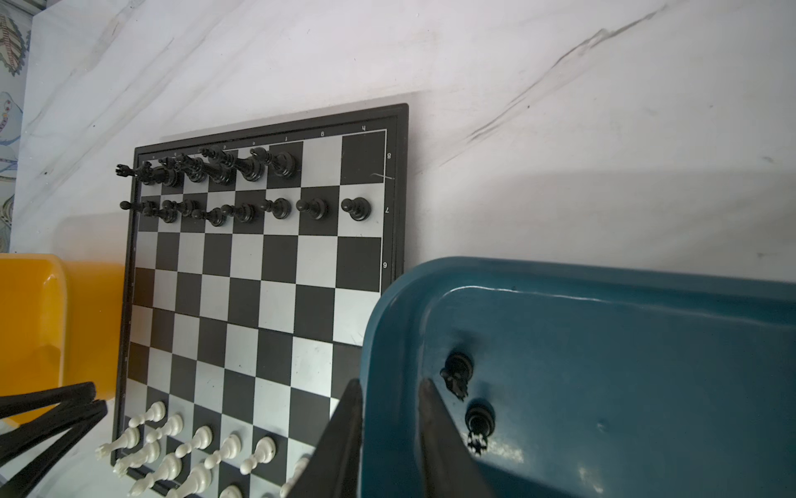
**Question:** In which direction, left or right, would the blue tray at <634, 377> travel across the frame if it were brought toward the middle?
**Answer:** left

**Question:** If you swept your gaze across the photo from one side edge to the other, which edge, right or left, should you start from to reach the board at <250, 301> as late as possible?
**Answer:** right

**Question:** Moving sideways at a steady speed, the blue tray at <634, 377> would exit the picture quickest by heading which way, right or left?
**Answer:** right

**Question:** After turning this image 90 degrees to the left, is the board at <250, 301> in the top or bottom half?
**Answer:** bottom

